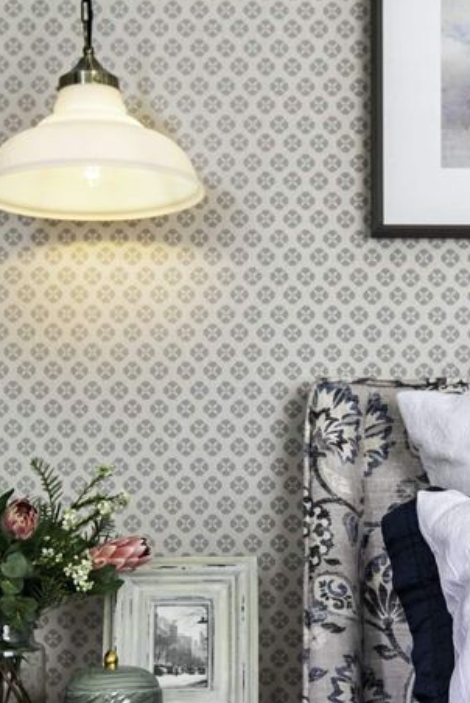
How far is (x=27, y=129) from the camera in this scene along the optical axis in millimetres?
2578

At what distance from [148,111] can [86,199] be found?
0.87ft

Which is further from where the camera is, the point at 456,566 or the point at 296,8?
the point at 296,8

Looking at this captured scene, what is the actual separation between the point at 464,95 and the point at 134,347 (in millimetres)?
788

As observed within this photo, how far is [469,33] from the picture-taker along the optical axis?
264 cm

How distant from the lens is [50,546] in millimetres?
2270

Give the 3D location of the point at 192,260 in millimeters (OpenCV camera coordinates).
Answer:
(-80, -171, 2647)

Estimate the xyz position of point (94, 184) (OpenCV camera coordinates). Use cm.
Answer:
(-25, -30, 252)

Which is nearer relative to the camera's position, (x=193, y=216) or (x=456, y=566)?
(x=456, y=566)

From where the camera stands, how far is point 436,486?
92.8 inches

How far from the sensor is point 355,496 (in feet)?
8.04

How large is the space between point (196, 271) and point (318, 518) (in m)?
0.55

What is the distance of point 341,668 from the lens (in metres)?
2.34

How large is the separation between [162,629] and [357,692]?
0.36m

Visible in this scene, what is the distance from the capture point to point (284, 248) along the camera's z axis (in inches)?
104

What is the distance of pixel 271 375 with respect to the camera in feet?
8.58

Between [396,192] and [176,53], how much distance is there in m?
0.49

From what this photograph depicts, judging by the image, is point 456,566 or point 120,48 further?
point 120,48

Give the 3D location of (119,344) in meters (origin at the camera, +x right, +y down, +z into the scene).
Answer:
(-0.22, -0.01, 2.64)

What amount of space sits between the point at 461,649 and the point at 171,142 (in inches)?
40.1

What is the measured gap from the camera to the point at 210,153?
8.73 ft
